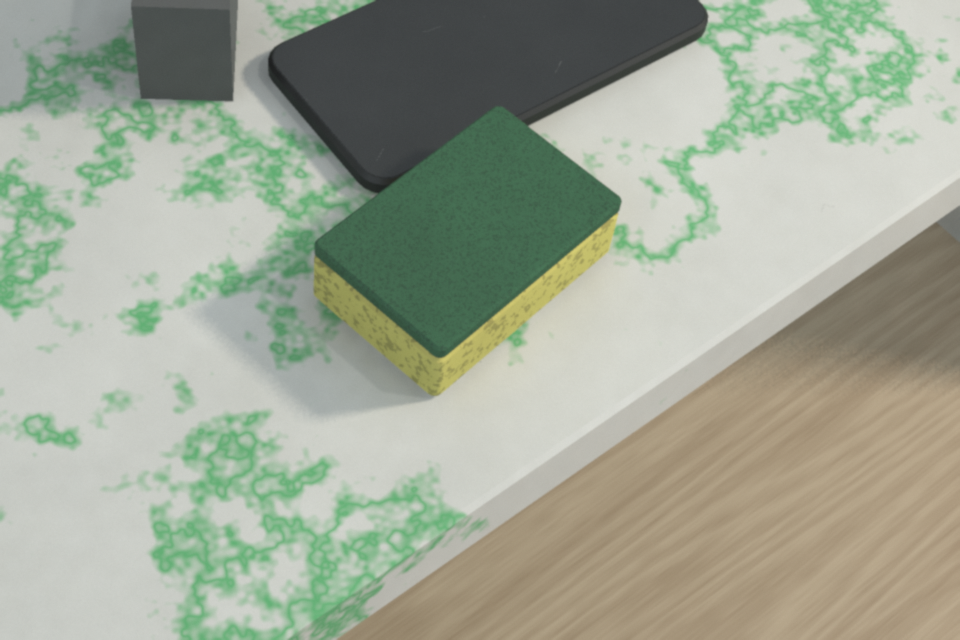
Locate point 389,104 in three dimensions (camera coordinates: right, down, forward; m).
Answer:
(-0.032, -0.077, 0.603)

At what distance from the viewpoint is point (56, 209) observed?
573 millimetres

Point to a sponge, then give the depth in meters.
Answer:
[464,248], 0.543 meters

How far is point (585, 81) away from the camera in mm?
618

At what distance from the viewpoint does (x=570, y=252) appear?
1.821ft

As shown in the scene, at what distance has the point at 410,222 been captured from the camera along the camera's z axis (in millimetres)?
547

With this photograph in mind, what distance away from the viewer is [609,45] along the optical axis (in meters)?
0.630

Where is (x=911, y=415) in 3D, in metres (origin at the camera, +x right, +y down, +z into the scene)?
(0.349, 0.077, 1.360)

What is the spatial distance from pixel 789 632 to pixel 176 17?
0.818 meters

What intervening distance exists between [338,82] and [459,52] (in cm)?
4.7

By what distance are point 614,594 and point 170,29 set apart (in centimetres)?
76.2

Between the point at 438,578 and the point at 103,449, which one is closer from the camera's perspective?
the point at 103,449

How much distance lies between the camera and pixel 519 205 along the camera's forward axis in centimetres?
55.5

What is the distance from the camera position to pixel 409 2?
633mm

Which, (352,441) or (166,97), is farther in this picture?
(166,97)

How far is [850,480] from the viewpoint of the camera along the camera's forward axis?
132.0 centimetres

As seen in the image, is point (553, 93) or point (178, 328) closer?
point (178, 328)

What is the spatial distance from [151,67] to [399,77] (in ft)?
0.290
